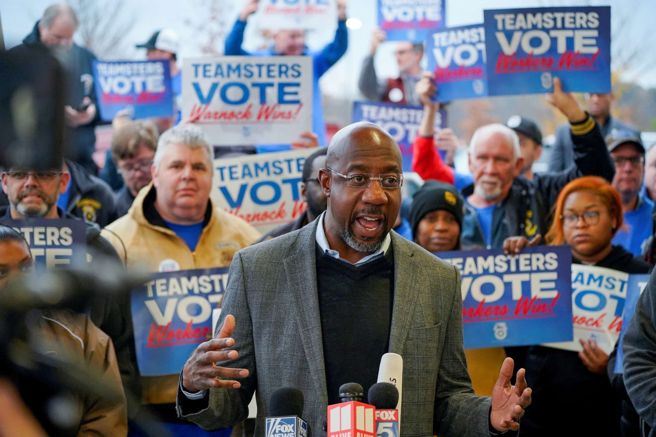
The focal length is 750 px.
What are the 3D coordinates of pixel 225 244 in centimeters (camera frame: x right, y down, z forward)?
(-61, 16, 449)

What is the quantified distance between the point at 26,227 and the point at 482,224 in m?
2.70

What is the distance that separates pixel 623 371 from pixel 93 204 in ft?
10.7

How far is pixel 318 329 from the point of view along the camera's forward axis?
237 cm

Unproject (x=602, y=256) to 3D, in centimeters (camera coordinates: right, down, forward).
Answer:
(165, 23, 451)

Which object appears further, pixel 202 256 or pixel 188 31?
pixel 188 31

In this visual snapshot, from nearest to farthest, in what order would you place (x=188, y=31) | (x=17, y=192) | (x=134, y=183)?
1. (x=17, y=192)
2. (x=134, y=183)
3. (x=188, y=31)

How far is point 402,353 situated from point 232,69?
118 inches

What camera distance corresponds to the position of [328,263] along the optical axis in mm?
2514

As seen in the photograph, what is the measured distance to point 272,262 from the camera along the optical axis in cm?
251

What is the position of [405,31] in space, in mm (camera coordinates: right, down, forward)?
(581, -1411, 5652)

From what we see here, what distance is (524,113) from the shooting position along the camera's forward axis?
5.75m

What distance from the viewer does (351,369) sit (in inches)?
92.6

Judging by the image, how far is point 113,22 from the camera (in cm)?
585

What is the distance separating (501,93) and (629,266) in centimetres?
135

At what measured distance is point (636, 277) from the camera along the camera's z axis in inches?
171

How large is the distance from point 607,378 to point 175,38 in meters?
3.76

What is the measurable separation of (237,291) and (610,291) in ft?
9.11

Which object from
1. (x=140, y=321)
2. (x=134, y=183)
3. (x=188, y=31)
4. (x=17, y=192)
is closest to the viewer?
(x=17, y=192)

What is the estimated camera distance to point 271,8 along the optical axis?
5.38 m

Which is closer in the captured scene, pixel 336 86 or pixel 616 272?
pixel 616 272

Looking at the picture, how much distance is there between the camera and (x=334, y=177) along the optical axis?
2.46m

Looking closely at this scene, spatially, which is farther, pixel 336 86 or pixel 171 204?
pixel 336 86
